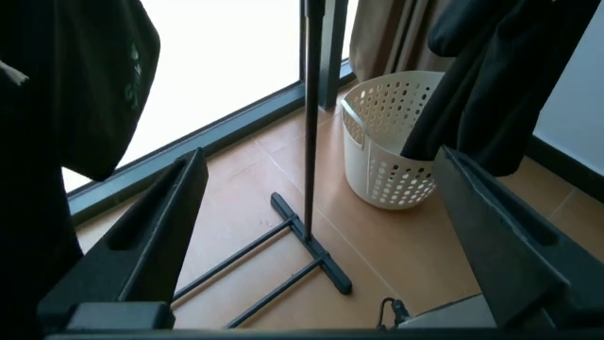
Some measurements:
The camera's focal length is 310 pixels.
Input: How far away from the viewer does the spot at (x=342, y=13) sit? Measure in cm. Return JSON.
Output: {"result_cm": 106.8}
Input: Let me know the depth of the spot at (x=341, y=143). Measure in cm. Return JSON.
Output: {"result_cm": 130.3}
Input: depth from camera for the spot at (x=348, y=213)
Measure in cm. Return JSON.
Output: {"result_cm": 112.2}
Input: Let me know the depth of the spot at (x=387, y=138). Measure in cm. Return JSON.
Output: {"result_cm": 122.3}
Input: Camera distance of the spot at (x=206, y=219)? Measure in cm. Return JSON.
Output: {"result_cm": 107.6}
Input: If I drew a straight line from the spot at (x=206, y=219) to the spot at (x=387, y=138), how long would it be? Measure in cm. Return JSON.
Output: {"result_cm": 75.0}
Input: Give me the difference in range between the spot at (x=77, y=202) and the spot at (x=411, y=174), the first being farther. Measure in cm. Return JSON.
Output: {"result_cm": 15.8}
